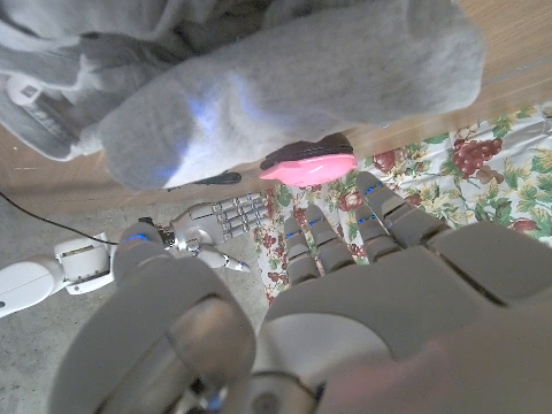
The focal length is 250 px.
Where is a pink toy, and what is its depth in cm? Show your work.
Location: (307, 161)
Edge pixels: (262, 173), (353, 153)
Size in the image = sqrt((353 - 262)**2 + (173 - 153)**2) = 93 px
Real size ~ 13.6 cm
Depth = focal length * real size / size in the image = 250 * 13.6 / 93 = 36.6 cm
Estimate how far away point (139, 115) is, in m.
0.107
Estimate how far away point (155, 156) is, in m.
0.111
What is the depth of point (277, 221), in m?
1.124
